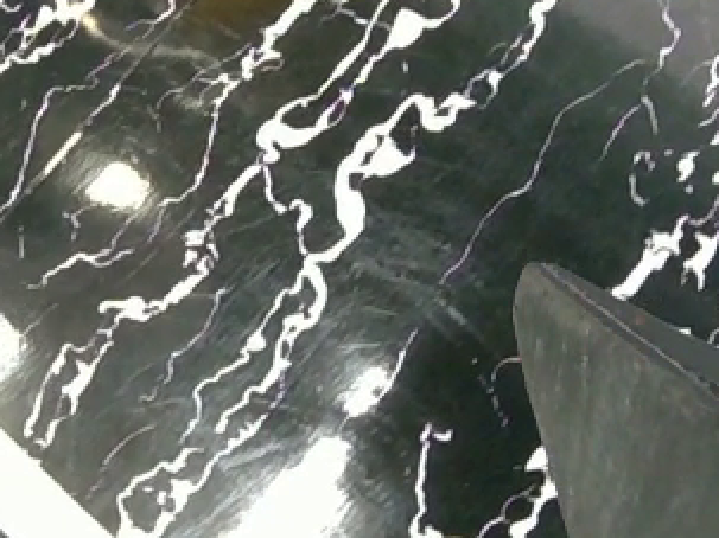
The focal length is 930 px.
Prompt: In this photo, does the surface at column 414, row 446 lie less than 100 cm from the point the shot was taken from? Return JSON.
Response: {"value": true}

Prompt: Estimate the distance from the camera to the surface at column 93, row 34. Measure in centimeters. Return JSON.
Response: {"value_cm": 42.6}

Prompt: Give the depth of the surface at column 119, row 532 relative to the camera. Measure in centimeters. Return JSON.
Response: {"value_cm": 39.6}

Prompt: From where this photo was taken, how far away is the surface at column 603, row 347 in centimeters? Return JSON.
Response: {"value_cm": 11.7}

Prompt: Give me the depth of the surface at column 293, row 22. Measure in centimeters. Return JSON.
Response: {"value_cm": 42.3}

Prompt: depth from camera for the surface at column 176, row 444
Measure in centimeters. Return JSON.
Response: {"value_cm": 40.0}

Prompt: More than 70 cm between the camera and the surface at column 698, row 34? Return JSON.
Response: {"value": false}

